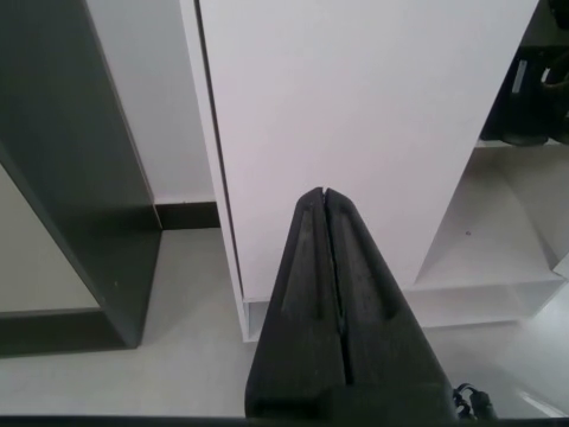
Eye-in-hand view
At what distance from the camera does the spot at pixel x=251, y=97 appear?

30.9 centimeters

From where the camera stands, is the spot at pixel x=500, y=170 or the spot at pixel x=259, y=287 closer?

the spot at pixel x=259, y=287

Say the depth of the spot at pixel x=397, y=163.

36.8 centimeters

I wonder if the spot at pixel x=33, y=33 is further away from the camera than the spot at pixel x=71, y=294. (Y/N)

N

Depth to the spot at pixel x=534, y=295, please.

60.4 centimeters

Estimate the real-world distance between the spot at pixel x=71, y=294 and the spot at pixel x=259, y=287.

23.3 centimeters

